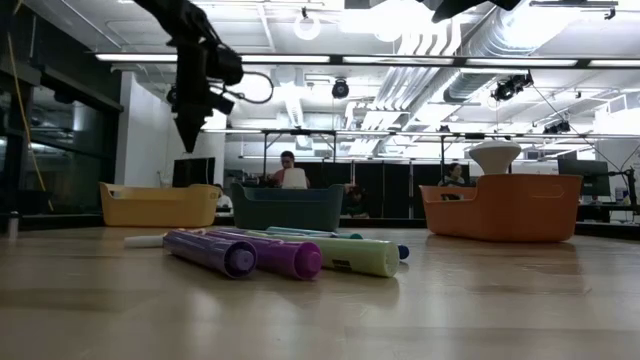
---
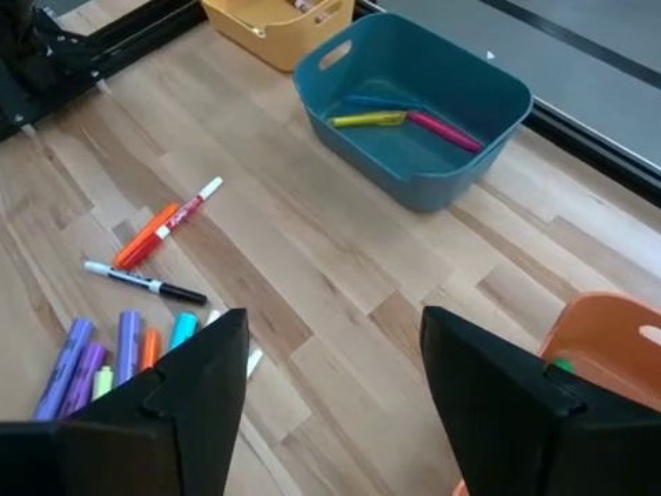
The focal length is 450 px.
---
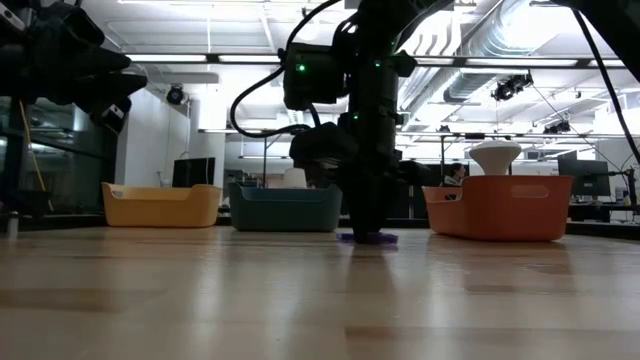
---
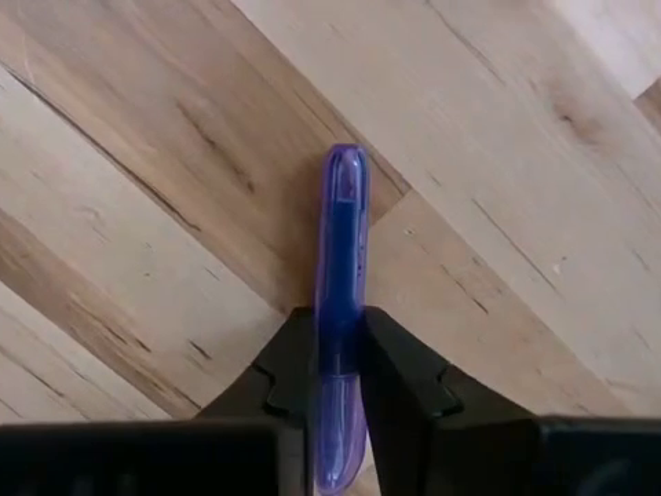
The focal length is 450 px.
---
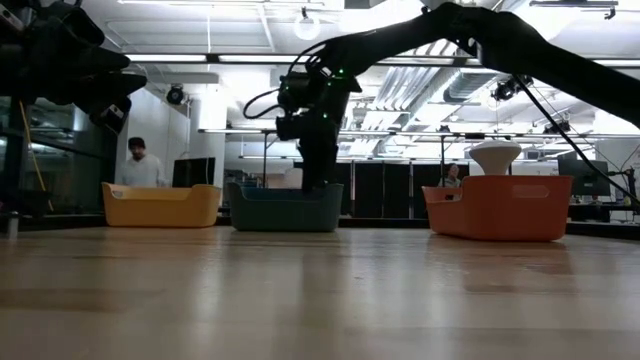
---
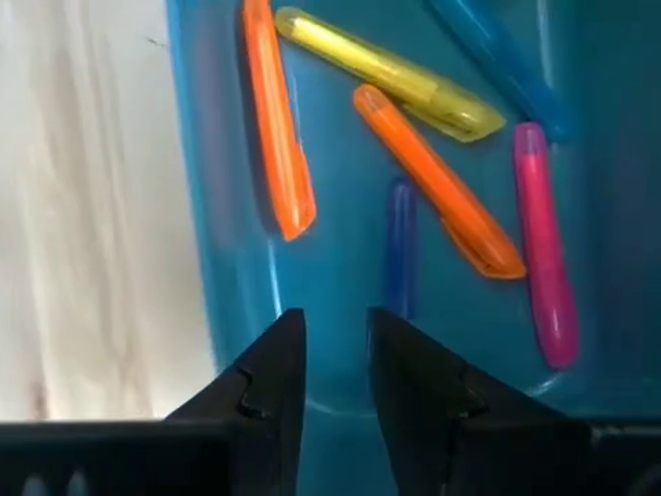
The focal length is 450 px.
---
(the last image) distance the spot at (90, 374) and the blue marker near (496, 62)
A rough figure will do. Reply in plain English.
8 in

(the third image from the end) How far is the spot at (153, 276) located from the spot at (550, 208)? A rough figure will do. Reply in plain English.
Roughly 3 in in a straight line.

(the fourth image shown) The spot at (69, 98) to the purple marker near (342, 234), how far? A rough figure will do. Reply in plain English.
Best guess: 2 in.

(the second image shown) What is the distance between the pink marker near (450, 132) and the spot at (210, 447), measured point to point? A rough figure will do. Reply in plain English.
Roughly 18 in in a straight line.

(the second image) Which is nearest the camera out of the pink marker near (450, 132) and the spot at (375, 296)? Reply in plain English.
The spot at (375, 296) is nearer.

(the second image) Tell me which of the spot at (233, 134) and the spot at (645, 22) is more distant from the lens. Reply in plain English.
That's the spot at (645, 22).

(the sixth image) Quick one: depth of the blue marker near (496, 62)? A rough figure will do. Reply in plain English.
6 in, roughly.

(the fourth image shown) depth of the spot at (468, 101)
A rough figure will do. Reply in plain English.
About 3 in.

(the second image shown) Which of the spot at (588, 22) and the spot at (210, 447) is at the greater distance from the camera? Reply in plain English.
The spot at (588, 22) is more distant.

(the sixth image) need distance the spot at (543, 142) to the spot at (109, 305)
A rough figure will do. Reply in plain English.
~7 in

